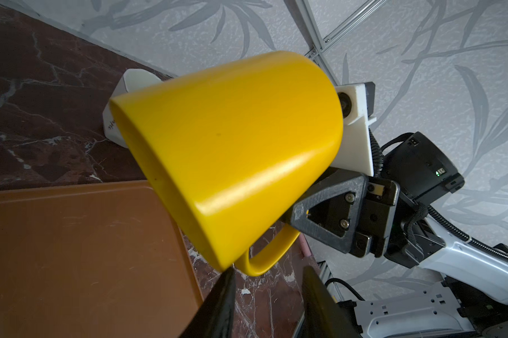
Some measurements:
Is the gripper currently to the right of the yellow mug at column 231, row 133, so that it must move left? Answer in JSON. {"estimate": true}
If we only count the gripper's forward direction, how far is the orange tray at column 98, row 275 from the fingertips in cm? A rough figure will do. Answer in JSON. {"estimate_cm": 10}
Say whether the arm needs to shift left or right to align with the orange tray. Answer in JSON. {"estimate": "left"}
